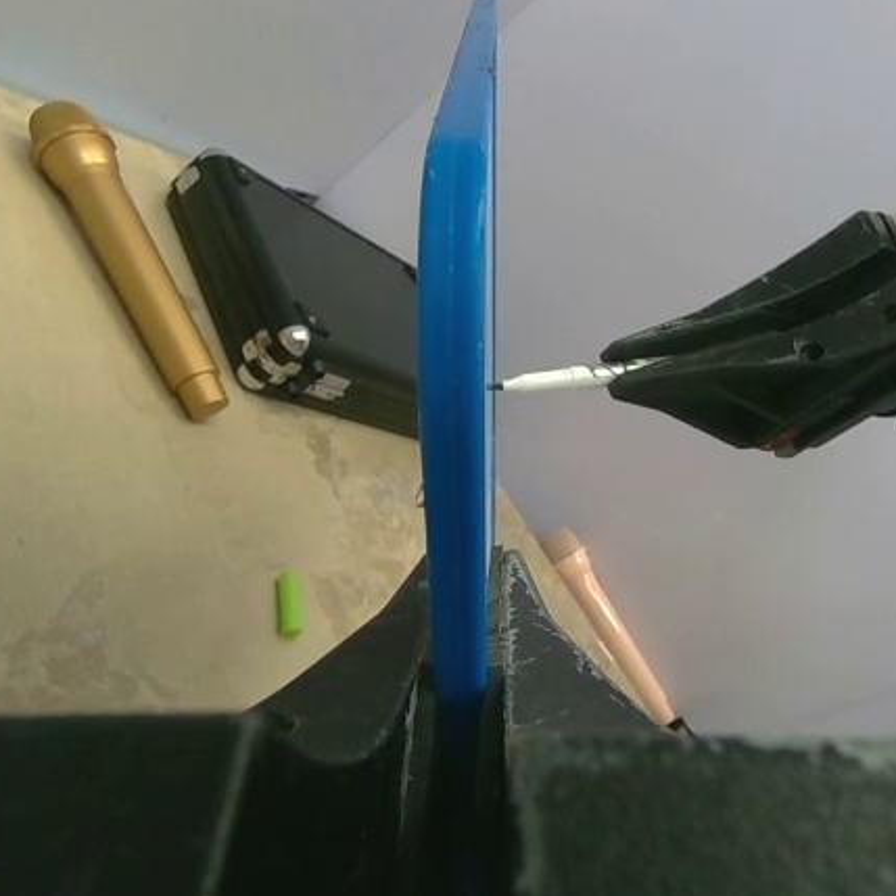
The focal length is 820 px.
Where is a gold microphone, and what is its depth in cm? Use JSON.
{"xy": [76, 151], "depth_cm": 51.9}
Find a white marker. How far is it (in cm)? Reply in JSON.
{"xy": [581, 376], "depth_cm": 33.8}
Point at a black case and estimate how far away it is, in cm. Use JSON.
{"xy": [274, 266], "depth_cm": 58.8}
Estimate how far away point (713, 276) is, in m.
0.849
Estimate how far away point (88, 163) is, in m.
0.523
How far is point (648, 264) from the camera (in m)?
0.872
